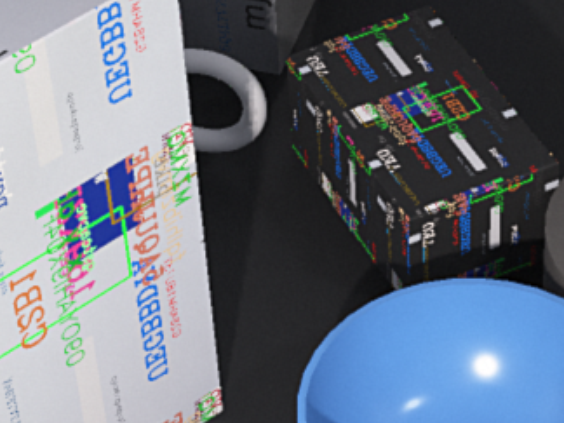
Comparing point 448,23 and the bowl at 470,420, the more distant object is point 448,23.
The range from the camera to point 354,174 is 102.1 cm.
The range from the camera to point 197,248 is 91.6 cm.
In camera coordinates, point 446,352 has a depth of 97.3 cm.
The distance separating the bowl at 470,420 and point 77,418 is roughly 15.7 cm.
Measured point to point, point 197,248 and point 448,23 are 27.0 cm apart.
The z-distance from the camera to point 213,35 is 111.8 cm.
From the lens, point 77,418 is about 92.4 cm away.
